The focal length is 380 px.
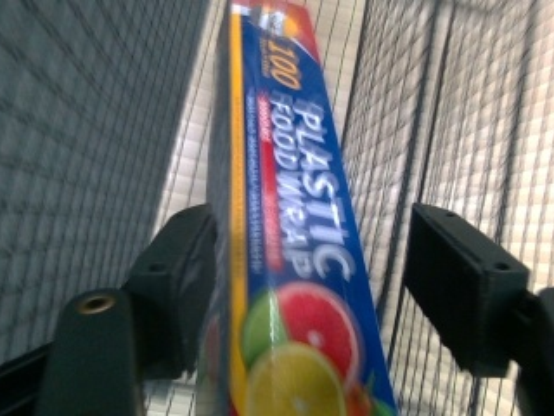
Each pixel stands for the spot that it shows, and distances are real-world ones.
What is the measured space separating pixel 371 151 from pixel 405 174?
1.43 inches

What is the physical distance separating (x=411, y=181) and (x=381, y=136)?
4.7 centimetres

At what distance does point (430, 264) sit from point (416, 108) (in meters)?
0.274

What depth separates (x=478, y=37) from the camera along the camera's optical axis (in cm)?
33.6

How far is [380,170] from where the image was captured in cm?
32.4

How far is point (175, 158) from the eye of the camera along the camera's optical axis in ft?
1.008

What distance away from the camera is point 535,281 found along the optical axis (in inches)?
13.05

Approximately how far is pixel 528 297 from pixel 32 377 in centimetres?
8.8

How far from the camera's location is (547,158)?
13.28 inches

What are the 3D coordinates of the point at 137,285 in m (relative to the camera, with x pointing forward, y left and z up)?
(0.070, 0.026, -0.014)

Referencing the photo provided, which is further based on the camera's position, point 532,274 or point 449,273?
point 532,274

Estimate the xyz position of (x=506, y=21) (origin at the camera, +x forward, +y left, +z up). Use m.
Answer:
(0.339, -0.208, 0.169)

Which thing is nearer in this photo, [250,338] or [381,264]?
[250,338]

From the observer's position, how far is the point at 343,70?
323 mm

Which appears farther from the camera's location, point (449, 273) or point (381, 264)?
point (381, 264)

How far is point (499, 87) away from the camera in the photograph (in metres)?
0.336

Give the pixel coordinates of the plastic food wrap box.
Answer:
(289, 252)

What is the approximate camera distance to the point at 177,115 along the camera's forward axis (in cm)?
30.1
